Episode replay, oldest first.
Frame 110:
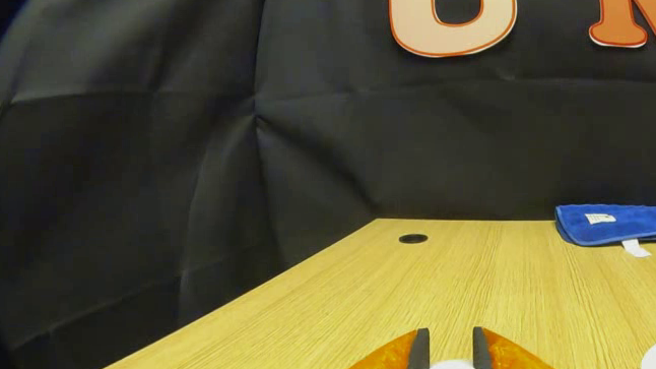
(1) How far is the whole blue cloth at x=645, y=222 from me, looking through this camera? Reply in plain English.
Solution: Along the camera's viewing axis, the whole blue cloth at x=645, y=222 is 37.3 cm out.
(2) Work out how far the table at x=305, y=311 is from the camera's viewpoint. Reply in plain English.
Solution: The depth of the table at x=305, y=311 is 38.2 cm.
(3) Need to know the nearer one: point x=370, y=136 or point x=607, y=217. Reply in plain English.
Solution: Of the two, point x=370, y=136 and point x=607, y=217, the one nearest the camera is point x=607, y=217.
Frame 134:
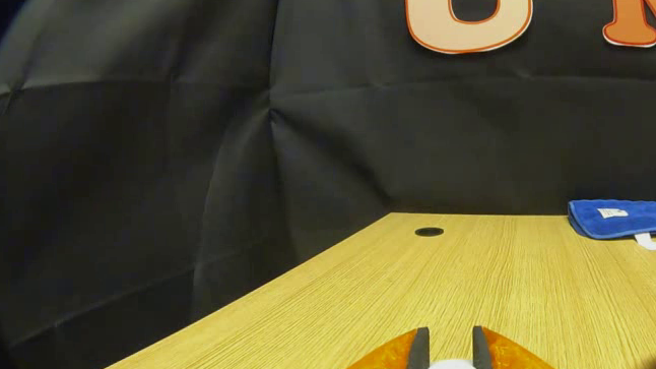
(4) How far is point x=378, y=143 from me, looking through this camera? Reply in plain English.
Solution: Point x=378, y=143 is at a depth of 74.6 cm.
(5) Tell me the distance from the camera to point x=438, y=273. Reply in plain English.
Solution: The image puts point x=438, y=273 at a depth of 42.3 cm.
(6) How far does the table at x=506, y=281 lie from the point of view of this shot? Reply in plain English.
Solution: The table at x=506, y=281 sits 36.3 cm from the camera.
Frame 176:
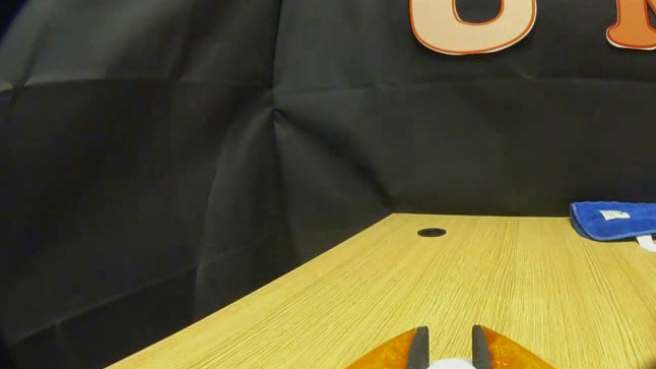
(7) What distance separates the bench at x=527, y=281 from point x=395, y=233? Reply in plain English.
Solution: Point x=395, y=233 lies at a distance from the bench at x=527, y=281 of about 31.7 cm.
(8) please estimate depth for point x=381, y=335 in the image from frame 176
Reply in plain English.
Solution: Point x=381, y=335 in the image from frame 176 appears at a camera distance of 28.9 cm.
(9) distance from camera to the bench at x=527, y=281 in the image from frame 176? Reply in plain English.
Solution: The distance from the camera to the bench at x=527, y=281 in the image from frame 176 comes out to 34.9 cm.
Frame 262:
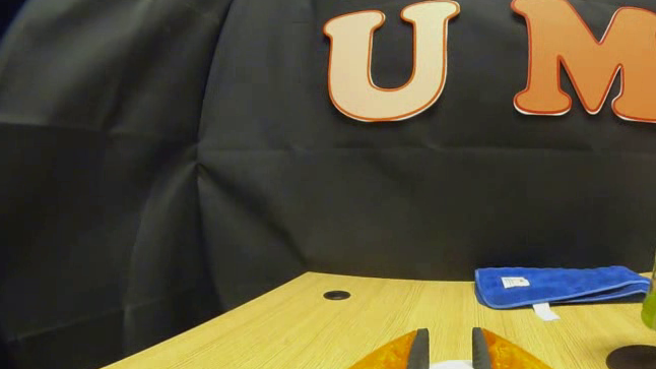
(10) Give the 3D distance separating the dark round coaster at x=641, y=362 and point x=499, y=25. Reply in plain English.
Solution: From the dark round coaster at x=641, y=362 to point x=499, y=25 it is 77.0 cm.
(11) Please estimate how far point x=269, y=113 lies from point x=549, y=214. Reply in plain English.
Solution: As the crow flies, point x=269, y=113 to point x=549, y=214 is 70.4 cm.
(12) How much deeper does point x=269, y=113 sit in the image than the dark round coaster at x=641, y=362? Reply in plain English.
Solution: Measured from the camera, point x=269, y=113 sits behind the dark round coaster at x=641, y=362 by 59.0 cm.
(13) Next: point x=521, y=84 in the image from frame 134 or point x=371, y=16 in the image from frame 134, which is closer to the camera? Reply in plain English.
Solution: Weighing point x=521, y=84 in the image from frame 134 against point x=371, y=16 in the image from frame 134 for camera distance, the nearer is point x=521, y=84 in the image from frame 134.
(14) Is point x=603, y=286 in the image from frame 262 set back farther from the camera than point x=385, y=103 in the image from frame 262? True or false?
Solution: False.
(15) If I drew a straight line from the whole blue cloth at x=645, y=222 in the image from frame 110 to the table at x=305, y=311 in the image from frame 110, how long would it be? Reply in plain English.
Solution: The 3D distance between the whole blue cloth at x=645, y=222 in the image from frame 110 and the table at x=305, y=311 in the image from frame 110 comes to 60.6 cm.
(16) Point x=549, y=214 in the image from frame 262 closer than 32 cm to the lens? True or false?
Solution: False.
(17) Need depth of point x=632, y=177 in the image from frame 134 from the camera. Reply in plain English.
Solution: The z-distance from the camera to point x=632, y=177 in the image from frame 134 is 44.5 cm.
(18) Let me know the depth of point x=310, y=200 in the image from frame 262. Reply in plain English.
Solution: The image puts point x=310, y=200 in the image from frame 262 at a depth of 78.9 cm.
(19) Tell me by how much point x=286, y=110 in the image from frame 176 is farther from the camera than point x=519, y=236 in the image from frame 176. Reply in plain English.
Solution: The depth of point x=286, y=110 in the image from frame 176 minus the depth of point x=519, y=236 in the image from frame 176 comes out to 24.3 cm.
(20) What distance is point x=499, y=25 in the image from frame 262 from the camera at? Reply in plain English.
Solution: The estimated depth of point x=499, y=25 in the image from frame 262 from the camera is 56.8 cm.
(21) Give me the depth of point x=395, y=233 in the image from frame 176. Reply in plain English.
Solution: The camera is separated from point x=395, y=233 in the image from frame 176 by 64.0 cm.
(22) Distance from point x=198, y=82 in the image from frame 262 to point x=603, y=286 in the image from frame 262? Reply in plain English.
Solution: The estimated distance from point x=198, y=82 in the image from frame 262 to point x=603, y=286 in the image from frame 262 is 104.1 cm.
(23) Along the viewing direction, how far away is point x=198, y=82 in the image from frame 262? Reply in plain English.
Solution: Point x=198, y=82 in the image from frame 262 has a depth from the camera of 75.6 cm.
